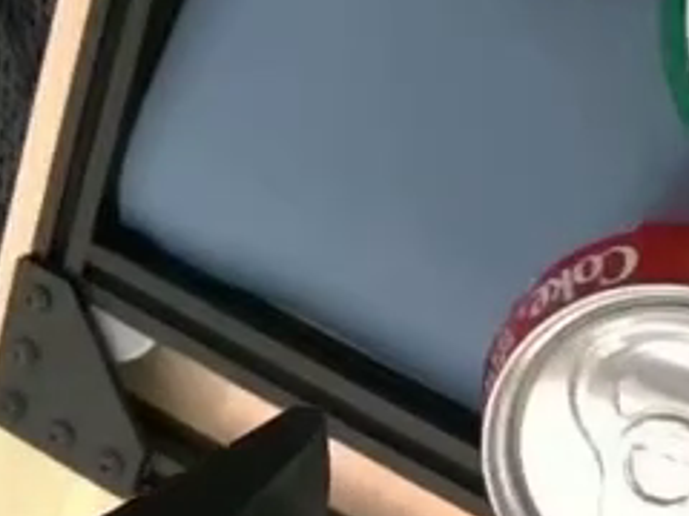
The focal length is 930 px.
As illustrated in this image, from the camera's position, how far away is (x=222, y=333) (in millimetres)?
285

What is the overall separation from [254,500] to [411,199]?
0.193m

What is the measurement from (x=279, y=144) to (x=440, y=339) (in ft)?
0.248

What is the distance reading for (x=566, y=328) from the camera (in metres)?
0.130

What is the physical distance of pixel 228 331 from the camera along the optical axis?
0.284 m

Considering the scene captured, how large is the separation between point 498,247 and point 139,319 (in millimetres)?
113

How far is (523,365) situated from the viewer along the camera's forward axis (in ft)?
0.444

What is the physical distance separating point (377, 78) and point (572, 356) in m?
0.156

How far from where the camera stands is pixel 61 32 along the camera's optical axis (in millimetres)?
298

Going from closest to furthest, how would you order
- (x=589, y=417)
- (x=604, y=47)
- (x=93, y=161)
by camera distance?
(x=589, y=417)
(x=604, y=47)
(x=93, y=161)

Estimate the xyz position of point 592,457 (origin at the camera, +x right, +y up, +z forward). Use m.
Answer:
(0.036, -0.029, 0.131)

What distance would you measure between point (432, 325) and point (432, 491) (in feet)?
0.156

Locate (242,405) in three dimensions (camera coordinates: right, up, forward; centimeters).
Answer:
(-3.1, -4.7, 30.3)

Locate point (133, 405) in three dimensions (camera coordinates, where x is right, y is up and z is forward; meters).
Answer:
(-0.069, -0.050, 0.322)

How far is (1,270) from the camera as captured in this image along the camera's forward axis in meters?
0.326

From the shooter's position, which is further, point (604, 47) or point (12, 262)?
point (12, 262)

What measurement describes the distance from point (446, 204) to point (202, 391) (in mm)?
103

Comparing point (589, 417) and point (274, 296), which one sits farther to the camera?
point (274, 296)

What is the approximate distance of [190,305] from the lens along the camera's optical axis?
0.289m

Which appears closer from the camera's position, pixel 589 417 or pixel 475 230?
pixel 589 417

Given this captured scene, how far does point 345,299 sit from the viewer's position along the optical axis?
0.923 feet

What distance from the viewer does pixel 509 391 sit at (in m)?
0.137

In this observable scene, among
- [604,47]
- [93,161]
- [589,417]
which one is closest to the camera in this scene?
[589,417]
